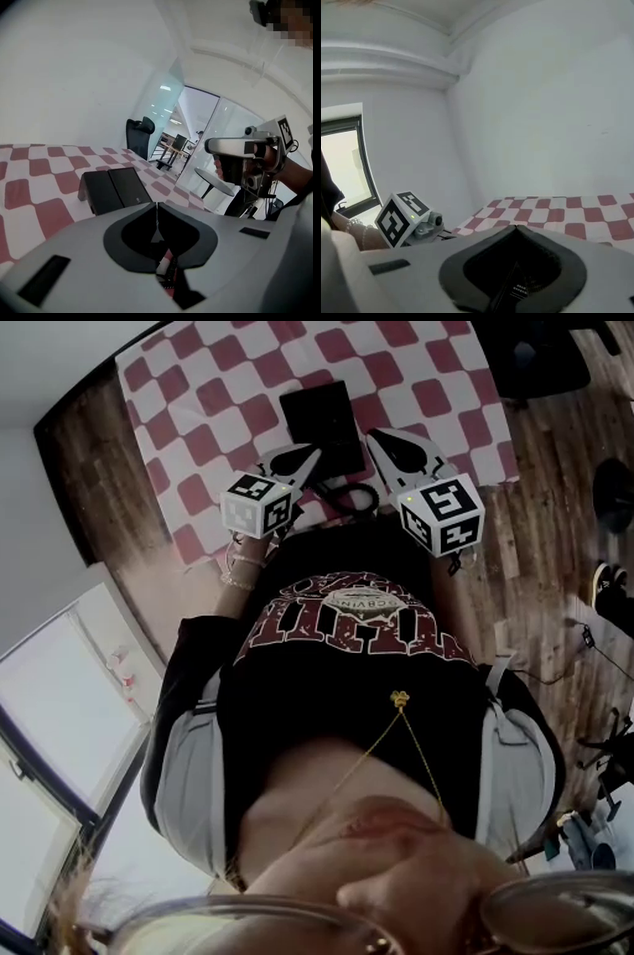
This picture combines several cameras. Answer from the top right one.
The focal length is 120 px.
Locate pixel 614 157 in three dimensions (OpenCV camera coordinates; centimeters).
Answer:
(103.7, -1.0, 54.5)

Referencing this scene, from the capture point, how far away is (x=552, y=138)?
88.1 cm

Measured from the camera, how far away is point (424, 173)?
4.570 feet

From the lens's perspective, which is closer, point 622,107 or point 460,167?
point 622,107

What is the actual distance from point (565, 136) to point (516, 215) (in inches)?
30.47

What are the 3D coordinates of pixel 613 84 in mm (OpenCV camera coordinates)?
(942, -591, 451)

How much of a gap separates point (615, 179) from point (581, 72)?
3.088 feet

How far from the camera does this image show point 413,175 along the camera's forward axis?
51.65 inches

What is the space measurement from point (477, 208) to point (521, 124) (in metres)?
1.354

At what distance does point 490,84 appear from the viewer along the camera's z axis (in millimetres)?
1179

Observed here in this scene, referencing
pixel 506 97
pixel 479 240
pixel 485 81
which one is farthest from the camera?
pixel 485 81

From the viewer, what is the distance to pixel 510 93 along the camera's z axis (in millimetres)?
1052

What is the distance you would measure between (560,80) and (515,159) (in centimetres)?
83.1

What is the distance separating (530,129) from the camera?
997 mm

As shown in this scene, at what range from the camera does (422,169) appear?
1.391m

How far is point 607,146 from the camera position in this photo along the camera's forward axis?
0.578 metres

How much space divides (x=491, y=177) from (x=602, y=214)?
1.219 m

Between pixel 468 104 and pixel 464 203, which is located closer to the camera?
pixel 468 104

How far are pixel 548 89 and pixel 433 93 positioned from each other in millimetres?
1430

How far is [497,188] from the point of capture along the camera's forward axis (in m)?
1.400

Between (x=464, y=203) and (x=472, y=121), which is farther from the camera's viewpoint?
(x=464, y=203)

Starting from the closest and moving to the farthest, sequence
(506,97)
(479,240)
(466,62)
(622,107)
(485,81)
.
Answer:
(479,240) < (622,107) < (506,97) < (485,81) < (466,62)

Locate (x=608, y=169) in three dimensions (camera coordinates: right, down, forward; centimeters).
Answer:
(102.5, 9.3, 58.7)
